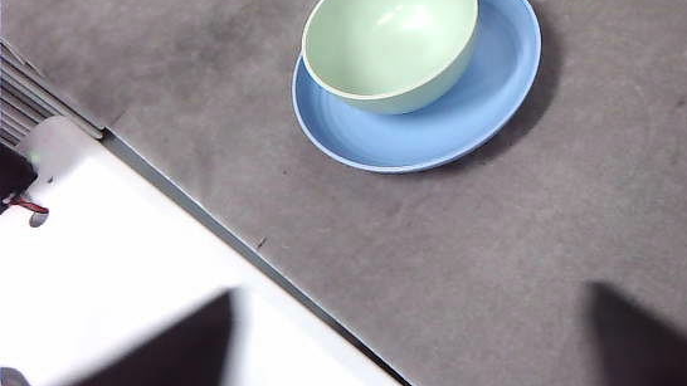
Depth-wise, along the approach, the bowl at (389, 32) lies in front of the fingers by 37.2 cm.
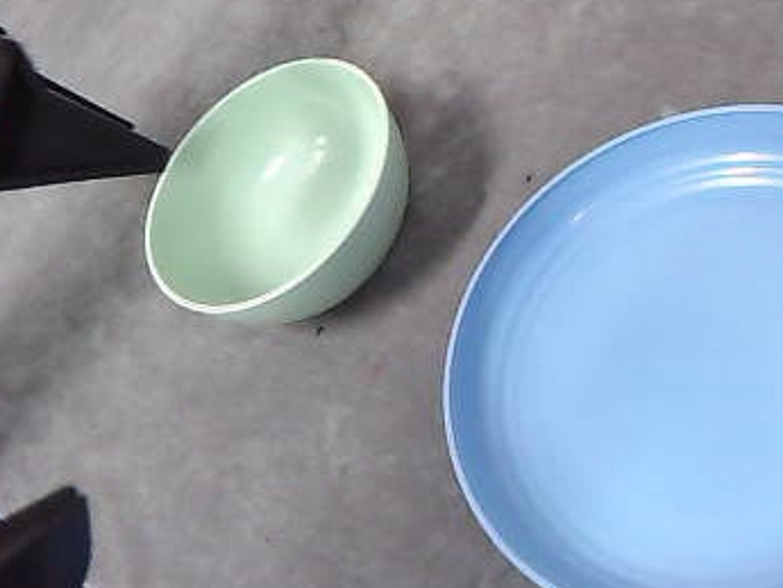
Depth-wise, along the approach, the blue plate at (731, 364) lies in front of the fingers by 22.9 cm.
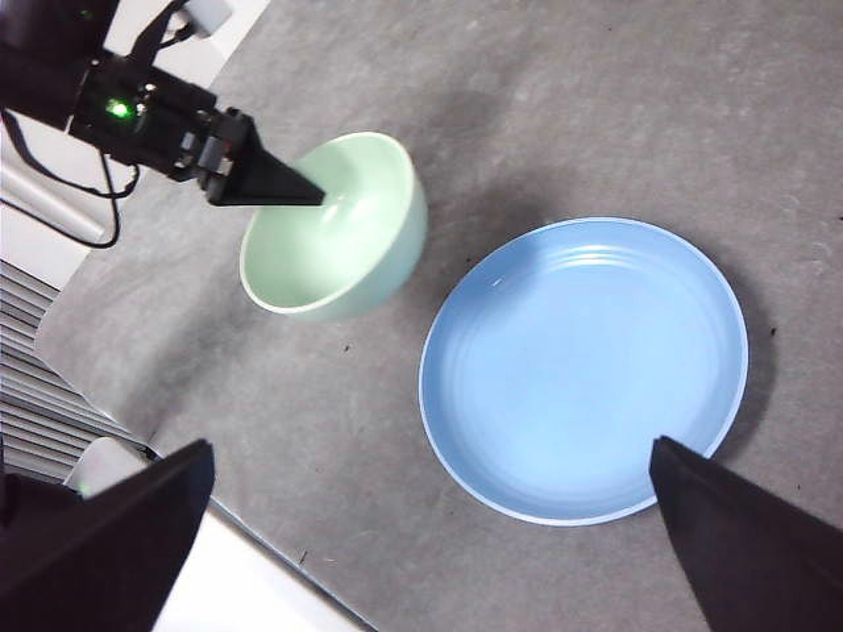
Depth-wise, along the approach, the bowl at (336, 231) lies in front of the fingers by 32.7 cm.
